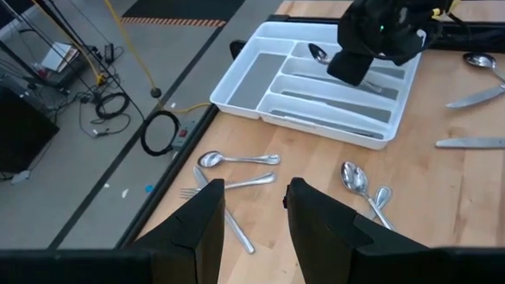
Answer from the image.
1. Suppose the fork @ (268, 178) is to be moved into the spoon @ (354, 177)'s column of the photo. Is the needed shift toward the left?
no
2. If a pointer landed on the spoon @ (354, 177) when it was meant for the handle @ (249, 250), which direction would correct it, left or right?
left
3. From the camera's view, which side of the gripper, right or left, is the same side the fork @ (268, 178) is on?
right
